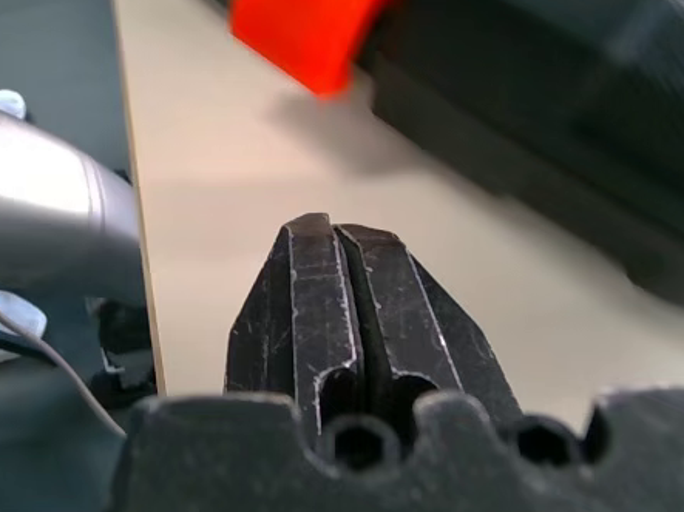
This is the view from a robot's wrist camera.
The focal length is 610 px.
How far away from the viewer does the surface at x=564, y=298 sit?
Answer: 6.6in.
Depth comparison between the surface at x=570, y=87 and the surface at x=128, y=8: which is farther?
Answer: The surface at x=128, y=8.
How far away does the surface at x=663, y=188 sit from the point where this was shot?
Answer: 5.2in.
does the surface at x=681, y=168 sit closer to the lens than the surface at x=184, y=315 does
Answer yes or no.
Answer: Yes.
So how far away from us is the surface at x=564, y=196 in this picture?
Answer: 5.9in.
